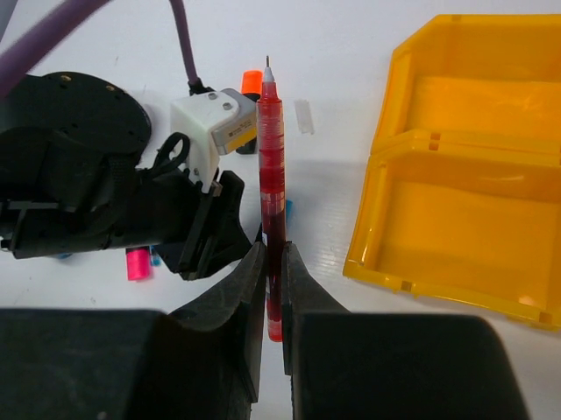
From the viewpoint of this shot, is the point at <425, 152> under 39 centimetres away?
Yes
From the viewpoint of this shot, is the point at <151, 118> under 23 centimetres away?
No
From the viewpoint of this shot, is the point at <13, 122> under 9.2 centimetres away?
No
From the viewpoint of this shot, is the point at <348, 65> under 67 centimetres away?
Yes
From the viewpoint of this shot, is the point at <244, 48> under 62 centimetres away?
Yes
